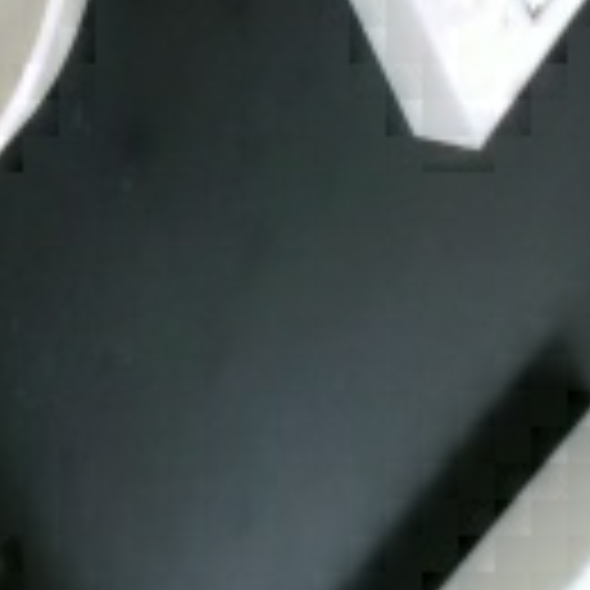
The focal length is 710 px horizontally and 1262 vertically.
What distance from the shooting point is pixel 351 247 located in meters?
0.20

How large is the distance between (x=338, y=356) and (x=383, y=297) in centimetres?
1.6

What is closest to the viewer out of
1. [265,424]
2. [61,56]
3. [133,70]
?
[61,56]

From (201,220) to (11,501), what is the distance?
7.2 cm

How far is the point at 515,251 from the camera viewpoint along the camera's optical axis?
0.20 metres

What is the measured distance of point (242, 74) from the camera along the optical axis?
18.8cm

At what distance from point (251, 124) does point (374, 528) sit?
0.254ft

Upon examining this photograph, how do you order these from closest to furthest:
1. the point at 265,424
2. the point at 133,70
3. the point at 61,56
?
the point at 61,56 → the point at 133,70 → the point at 265,424

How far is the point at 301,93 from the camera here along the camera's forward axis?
0.19 meters

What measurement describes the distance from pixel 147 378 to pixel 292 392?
4.1cm

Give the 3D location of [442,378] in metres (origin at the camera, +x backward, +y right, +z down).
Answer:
(-0.208, 0.042, 0.014)

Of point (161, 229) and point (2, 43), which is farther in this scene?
point (161, 229)

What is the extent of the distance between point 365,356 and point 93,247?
7.8 centimetres

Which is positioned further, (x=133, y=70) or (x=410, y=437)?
(x=410, y=437)

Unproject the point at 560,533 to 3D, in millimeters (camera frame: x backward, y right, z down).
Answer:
(-196, 71, 36)

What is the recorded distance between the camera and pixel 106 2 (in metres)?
0.18

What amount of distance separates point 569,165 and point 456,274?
35 mm

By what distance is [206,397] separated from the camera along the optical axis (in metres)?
0.20

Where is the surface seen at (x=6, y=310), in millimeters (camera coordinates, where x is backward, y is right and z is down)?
(-196, -79, 2)

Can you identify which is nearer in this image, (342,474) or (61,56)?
(61,56)

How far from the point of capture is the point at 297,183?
0.639 feet

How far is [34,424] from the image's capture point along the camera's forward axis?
0.20 m

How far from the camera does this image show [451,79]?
0.516ft
